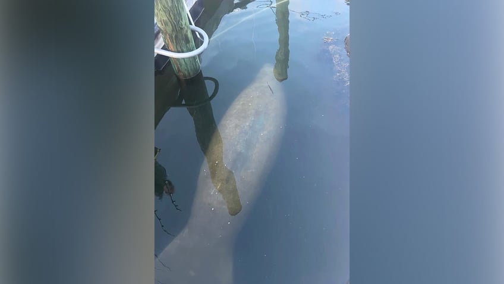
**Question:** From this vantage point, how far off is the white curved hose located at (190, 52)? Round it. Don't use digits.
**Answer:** three hundred forty-five centimetres

